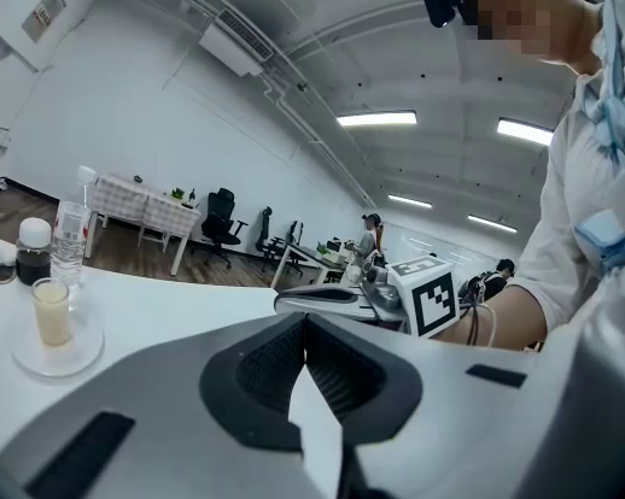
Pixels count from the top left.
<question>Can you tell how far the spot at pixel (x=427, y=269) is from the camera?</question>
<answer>It's about 0.17 m away.</answer>
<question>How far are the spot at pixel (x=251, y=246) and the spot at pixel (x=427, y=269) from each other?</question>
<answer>Looks like 3.64 m.</answer>
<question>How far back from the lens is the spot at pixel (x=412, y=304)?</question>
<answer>Roughly 0.16 m.</answer>
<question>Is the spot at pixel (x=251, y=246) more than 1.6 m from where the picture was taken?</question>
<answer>yes</answer>
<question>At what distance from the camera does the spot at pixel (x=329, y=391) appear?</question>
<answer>About 0.09 m from the camera.</answer>
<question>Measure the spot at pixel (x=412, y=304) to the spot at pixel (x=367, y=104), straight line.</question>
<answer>About 3.80 m apart.</answer>
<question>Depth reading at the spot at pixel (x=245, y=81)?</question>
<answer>The depth is 2.17 m.</answer>
